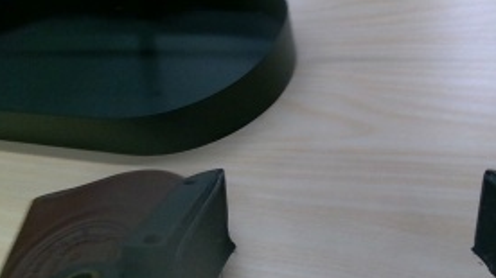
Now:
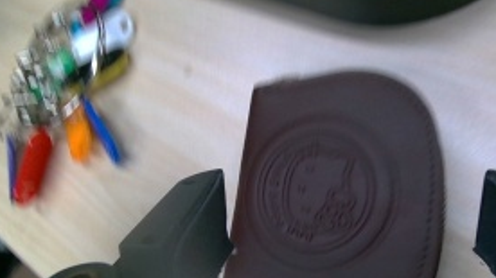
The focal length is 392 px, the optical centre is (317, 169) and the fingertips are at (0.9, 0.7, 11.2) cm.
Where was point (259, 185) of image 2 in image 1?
out of view
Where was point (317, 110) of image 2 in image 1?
[92, 205]
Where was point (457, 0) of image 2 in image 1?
[226, 129]
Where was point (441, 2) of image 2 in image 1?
[214, 126]
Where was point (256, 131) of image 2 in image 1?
[23, 237]
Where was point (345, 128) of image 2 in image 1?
[118, 214]
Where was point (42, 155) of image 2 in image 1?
out of view
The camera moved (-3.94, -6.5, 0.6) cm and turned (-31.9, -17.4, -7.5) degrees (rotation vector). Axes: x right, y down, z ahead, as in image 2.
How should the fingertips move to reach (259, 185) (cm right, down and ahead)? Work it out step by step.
Match in image 1: out of view, so can't triangulate
Depth by eye: about 16.2 cm
Right of the camera = (x - centre x) * depth / focal length = (259 - 317) * 16.2 / 392 = -2.4 cm
Down from the camera = (y - centre y) * depth / focal length = (185 - 169) * 16.2 / 392 = 0.7 cm
From the fingertips = (right, down, depth) - fingertips = (-2.4, 0.7, 16.2) - (0.9, 0.7, 11.2) = (-3.3, 0.0, 5.0) cm
Between the fingers? no
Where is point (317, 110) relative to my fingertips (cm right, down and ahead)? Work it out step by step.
Match in image 1: (92, 205)
Lens distortion: small
Without the rotation = (92, 205) rotated by (31.9, 17.4, 7.5) degrees = (227, -43)
Shift in y = -43 - 110 = -153 px
Pixels from centre = -43 - 169 = -212 px
Depth = (focal length * move down - pixels from centre * move ahead) / shift = (392 * (-6.5) - (-212) * 0.6) / (-153) = (-2548 - (-127.2)) / (-153) = -2420.8 / (-153) = 15.8 cm
Right of the camera = (x - centre x) * depth / focal length = (317 - 317) * 15.8 / 392 = 0.0 cm
Down from the camera = (y - centre y) * depth / focal length = (110 - 169) * 15.8 / 392 = -2.4 cm
From the fingertips = (right, down, depth) - fingertips = (0.0, -2.4, 15.8) - (0.9, 0.7, 11.2) = (-0.9, -3.1, 4.6) cm
Between the fingers? no
